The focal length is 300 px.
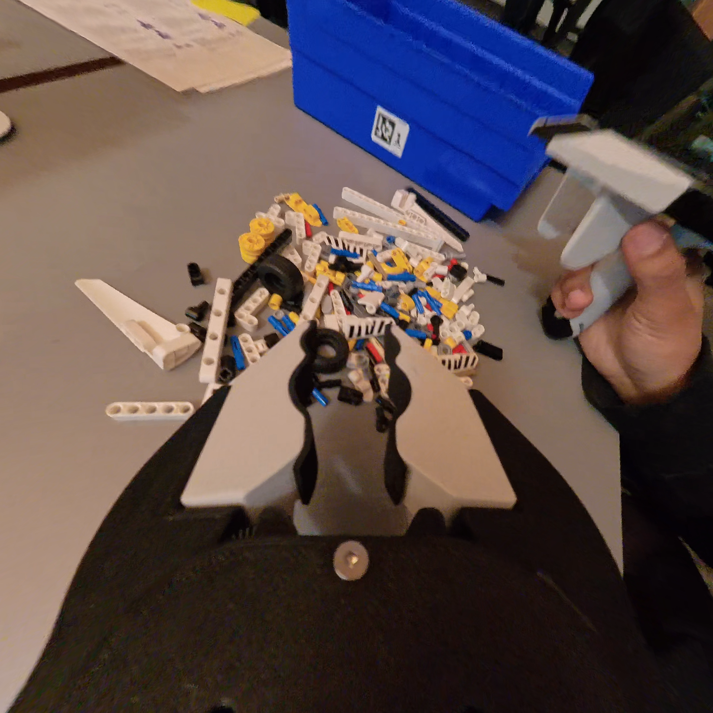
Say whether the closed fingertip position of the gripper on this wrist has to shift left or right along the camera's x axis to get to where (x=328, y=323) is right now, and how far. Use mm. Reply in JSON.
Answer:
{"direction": "left", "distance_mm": 20}

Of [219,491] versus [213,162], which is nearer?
[219,491]

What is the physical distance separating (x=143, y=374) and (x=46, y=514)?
73mm

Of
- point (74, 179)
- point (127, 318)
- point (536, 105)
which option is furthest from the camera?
point (536, 105)

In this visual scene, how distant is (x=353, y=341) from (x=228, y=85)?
14.35 inches

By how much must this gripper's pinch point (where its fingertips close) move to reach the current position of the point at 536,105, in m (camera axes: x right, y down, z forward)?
(0.226, -0.300, 0.222)

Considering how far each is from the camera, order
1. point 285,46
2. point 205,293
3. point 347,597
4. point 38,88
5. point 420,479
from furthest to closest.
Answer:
1. point 285,46
2. point 38,88
3. point 205,293
4. point 420,479
5. point 347,597

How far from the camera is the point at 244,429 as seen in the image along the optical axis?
79mm

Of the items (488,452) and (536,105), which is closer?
(488,452)

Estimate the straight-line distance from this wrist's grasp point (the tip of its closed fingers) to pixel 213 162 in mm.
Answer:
244

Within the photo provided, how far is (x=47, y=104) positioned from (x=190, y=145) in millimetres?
119

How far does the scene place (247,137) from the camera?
307mm

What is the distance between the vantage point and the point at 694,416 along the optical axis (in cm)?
19.7

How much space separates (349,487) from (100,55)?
499 millimetres

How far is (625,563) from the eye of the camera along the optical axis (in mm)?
229

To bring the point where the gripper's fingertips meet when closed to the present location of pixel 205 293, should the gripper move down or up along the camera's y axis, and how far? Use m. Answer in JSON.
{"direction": "up", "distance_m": 0.029}

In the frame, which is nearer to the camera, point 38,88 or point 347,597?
point 347,597

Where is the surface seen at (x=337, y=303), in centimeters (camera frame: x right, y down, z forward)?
(-1.4, -3.9, 22.1)

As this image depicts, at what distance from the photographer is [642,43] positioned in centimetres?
149.3

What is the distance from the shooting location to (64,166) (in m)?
0.233

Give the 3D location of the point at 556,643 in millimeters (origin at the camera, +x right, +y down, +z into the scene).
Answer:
(28, 40, 42)

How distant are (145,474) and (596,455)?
26.9 cm

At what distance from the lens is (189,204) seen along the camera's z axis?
24.4 centimetres

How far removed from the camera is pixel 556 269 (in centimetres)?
32.0

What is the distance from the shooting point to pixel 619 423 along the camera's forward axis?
0.226 m

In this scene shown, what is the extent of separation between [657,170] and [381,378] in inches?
6.73

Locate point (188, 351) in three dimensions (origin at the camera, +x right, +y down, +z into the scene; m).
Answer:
(-0.100, -0.003, 0.177)
